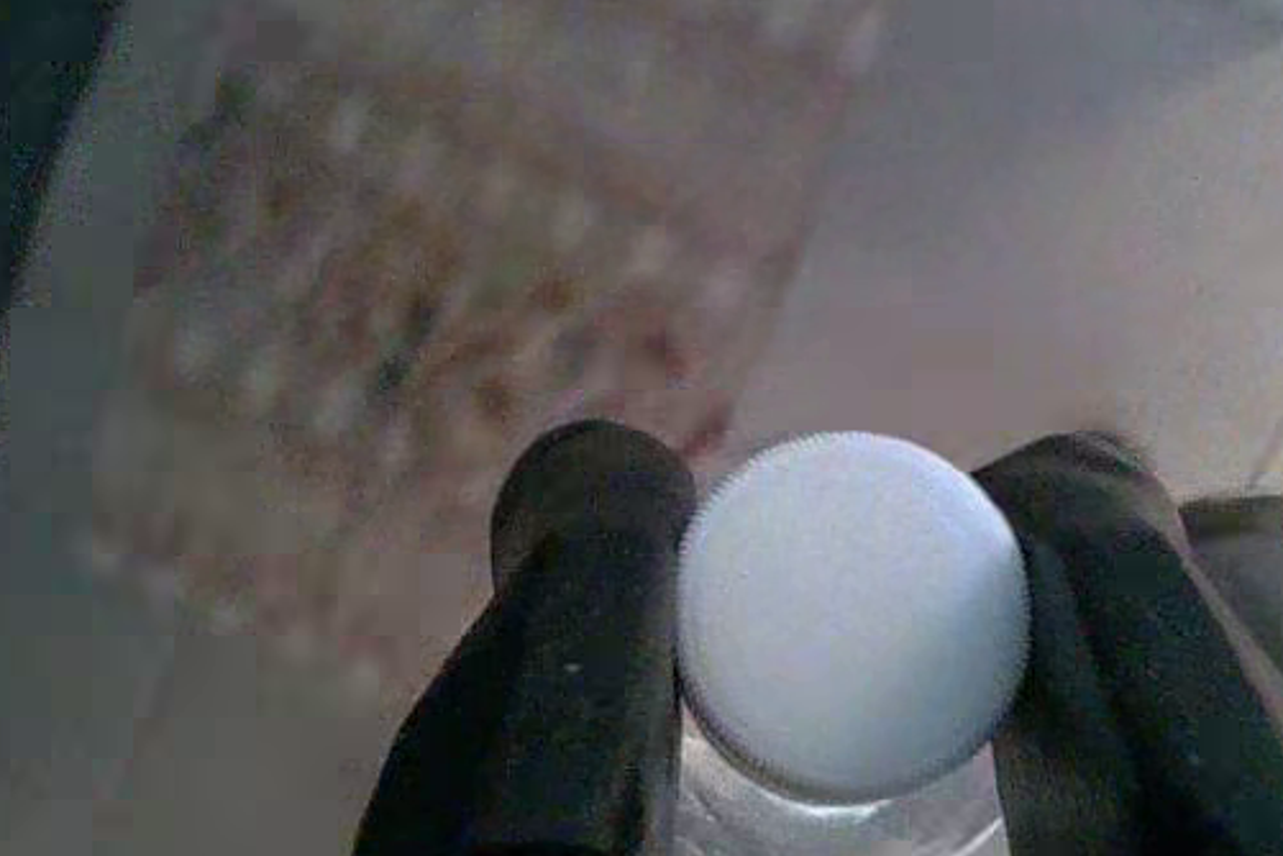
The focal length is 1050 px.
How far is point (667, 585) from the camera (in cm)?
7.6
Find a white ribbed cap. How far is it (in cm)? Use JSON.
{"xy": [854, 572], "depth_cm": 7.9}
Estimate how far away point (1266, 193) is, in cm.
60.9
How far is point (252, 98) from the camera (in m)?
0.661
